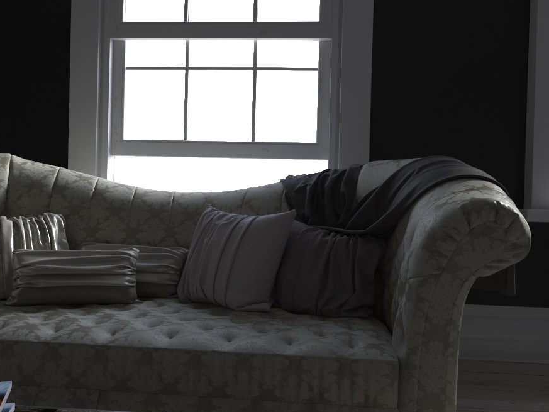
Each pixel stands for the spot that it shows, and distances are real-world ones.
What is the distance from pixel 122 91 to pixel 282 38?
1051 mm

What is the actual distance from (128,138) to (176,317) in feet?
5.50

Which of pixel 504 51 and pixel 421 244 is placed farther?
pixel 504 51

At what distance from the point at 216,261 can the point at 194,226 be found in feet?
1.48

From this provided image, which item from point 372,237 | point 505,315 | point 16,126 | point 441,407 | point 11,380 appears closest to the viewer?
point 441,407

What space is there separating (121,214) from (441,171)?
5.25 feet

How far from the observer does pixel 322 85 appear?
133 inches

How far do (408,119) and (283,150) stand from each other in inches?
30.8

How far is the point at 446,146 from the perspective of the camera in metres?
3.37

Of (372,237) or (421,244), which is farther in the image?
(372,237)

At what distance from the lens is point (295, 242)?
246 centimetres

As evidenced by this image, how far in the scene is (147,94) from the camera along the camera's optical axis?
3.52 m

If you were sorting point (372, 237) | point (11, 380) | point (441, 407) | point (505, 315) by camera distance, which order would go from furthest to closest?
point (505, 315) → point (372, 237) → point (11, 380) → point (441, 407)

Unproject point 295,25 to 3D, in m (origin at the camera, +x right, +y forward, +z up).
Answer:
(0.13, 3.35, 1.08)

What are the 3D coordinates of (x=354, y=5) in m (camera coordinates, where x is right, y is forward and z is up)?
(0.47, 3.28, 1.18)

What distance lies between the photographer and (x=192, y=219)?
284 cm

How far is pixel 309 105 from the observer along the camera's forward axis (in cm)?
342

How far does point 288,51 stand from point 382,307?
1.76 meters

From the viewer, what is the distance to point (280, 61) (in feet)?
11.3

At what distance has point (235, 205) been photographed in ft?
9.33

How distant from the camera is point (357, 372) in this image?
1772mm

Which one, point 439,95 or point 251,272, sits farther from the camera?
point 439,95

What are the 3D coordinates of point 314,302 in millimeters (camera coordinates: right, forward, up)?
(165, 2284, -398)
